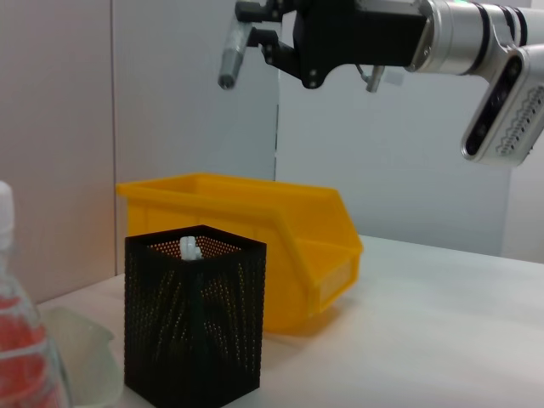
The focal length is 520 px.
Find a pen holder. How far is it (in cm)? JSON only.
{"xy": [193, 312], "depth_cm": 32.3}
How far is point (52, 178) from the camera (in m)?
0.520
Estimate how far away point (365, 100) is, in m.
0.898
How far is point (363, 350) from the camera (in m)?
0.454
